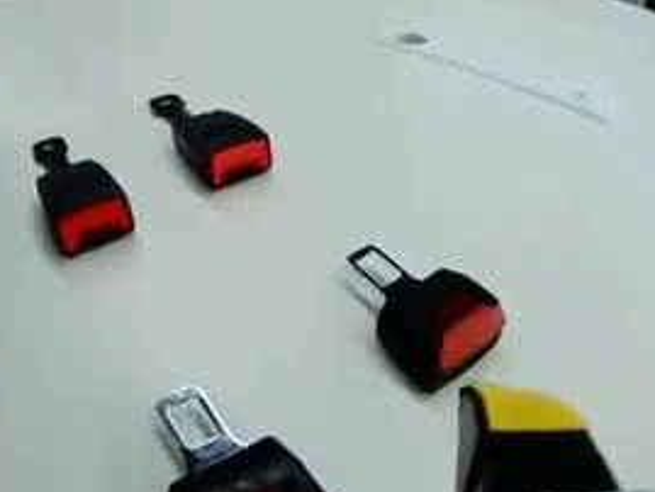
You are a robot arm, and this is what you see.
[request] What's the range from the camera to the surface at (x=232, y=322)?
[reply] The depth is 0.253 metres.
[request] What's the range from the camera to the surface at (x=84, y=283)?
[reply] The depth is 0.264 metres.
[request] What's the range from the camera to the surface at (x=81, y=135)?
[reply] The depth is 0.386 metres.
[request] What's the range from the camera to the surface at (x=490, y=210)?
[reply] The depth is 0.331 metres.
